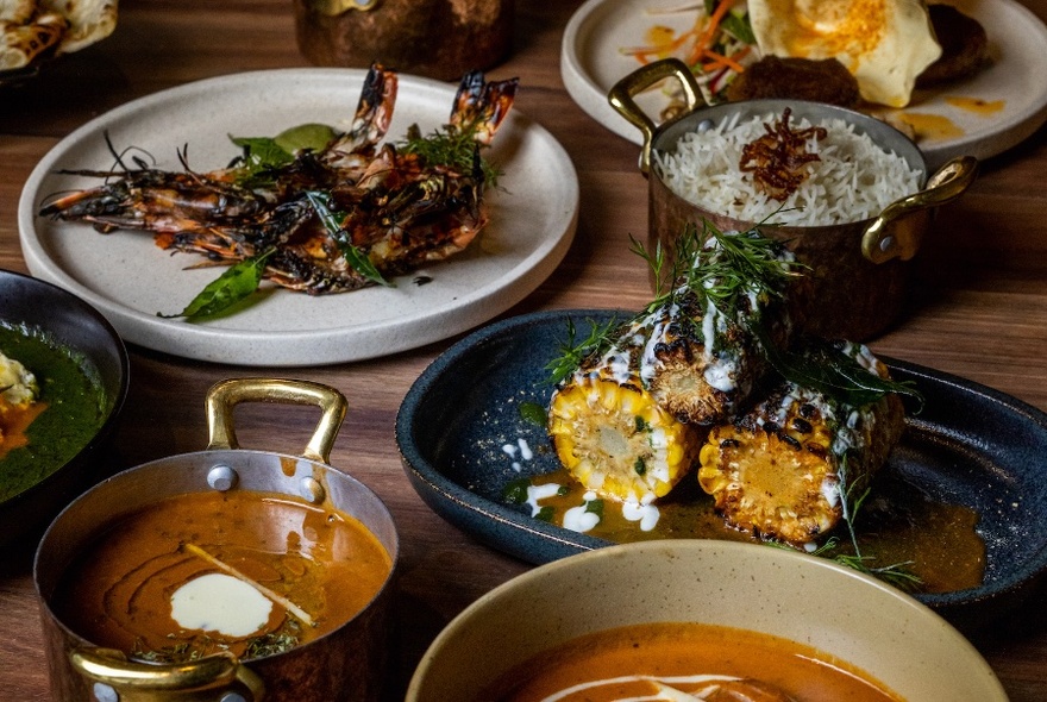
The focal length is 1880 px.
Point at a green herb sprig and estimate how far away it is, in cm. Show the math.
Location: (857, 557)
Endpoints: (840, 462), (901, 589)
Size in the image = sqrt((901 - 840)^2 + (589 - 462)^2) = 141 px
True size ≈ 4.9 cm
Distance from the camera = focal length * true size / size in the image = 1880 * 4.9 / 141 = 65.3 cm
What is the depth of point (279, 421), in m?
0.76
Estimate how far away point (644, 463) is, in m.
0.69
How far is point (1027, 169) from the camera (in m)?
0.95
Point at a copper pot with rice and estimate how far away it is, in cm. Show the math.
Location: (826, 248)
Endpoints: (608, 98), (908, 258)
Size in the image = sqrt((908 - 608)^2 + (258 - 98)^2) = 340 px
True size ≈ 14.0 cm
Distance from the camera = focal length * true size / size in the image = 1880 * 14.0 / 340 = 77.4 cm
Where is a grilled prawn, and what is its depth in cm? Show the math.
Location: (319, 196)
Endpoints: (41, 214), (490, 171)
Size in the image = sqrt((490 - 41)^2 + (214 - 171)^2) = 451 px
True size ≈ 20.3 cm
Distance from the camera = focal length * true size / size in the image = 1880 * 20.3 / 451 = 84.6 cm
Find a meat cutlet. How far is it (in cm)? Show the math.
Location: (796, 81)
Endpoints: (733, 80), (857, 82)
Size in the image = sqrt((857 - 733)^2 + (82 - 80)^2) = 124 px
True size ≈ 6.0 cm
Distance from the camera = focal length * true size / size in the image = 1880 * 6.0 / 124 = 91.0 cm
